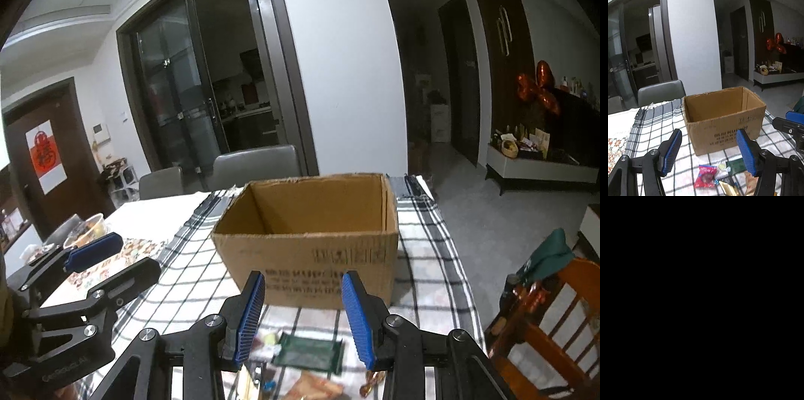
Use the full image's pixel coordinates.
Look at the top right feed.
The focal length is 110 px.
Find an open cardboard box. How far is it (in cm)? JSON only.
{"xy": [722, 116], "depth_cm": 26.5}
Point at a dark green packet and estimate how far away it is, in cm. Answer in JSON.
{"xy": [735, 165], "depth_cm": 27.9}
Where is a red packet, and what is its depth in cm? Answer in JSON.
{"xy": [706, 176], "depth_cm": 24.6}
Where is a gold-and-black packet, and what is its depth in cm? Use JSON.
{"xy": [729, 188], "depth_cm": 20.9}
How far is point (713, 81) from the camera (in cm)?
152.6
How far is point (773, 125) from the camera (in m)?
0.142
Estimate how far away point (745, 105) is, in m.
0.423
